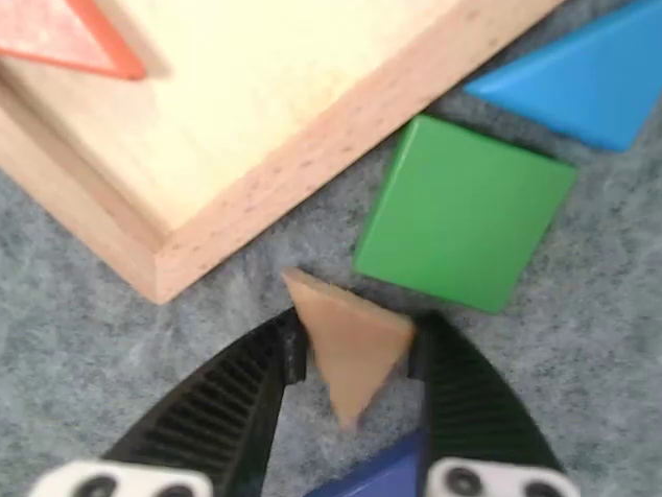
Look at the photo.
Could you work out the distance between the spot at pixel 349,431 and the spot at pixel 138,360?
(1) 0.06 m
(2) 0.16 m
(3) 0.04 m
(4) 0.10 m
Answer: (1)
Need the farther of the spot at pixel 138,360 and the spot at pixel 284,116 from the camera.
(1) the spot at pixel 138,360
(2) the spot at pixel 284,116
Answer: (1)
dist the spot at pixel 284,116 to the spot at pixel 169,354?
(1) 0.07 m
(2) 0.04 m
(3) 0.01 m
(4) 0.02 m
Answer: (1)
